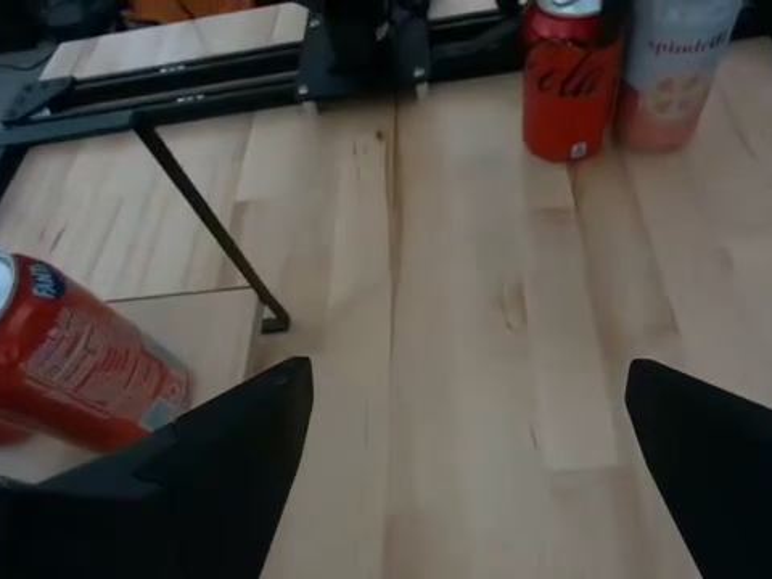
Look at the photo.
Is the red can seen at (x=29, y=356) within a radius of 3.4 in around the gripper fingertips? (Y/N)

N.

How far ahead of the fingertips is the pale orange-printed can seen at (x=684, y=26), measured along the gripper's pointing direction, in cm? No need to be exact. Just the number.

25

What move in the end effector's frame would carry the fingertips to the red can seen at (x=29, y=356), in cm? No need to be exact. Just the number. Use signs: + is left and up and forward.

(17, -4, 9)

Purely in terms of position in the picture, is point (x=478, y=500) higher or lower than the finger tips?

Lower.

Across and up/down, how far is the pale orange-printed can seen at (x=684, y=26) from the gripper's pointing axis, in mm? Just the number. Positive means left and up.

(-144, 101)

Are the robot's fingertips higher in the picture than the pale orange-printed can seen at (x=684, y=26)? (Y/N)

N.

